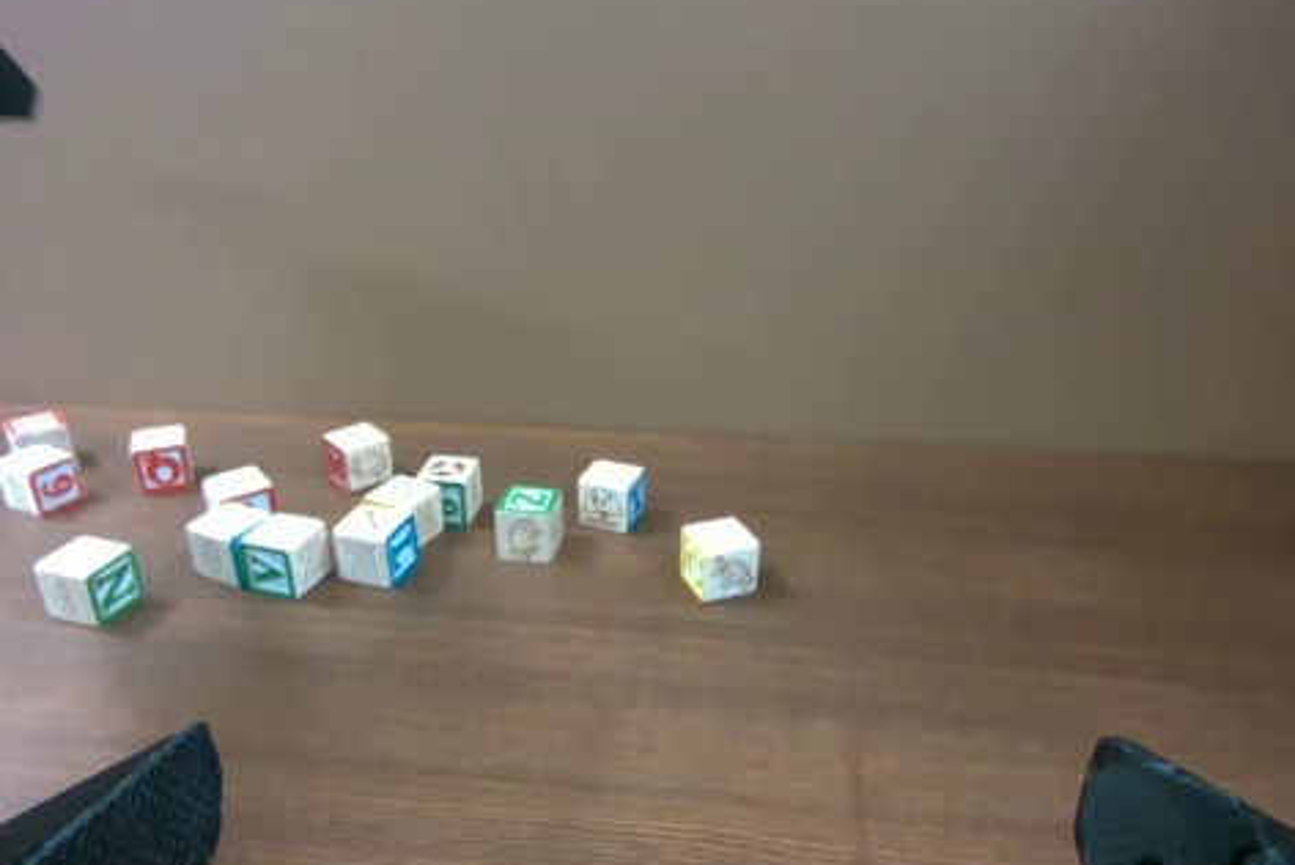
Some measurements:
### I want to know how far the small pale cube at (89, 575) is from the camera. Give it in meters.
The depth is 0.408 meters.

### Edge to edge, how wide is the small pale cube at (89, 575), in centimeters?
It measures about 4.5 centimeters.

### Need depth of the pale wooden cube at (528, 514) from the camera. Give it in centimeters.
Looks like 47.1 centimeters.

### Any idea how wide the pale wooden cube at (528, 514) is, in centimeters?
Maybe 3.7 centimeters.

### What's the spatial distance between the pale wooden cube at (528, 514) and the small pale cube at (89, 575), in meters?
Best guess: 0.206 meters.

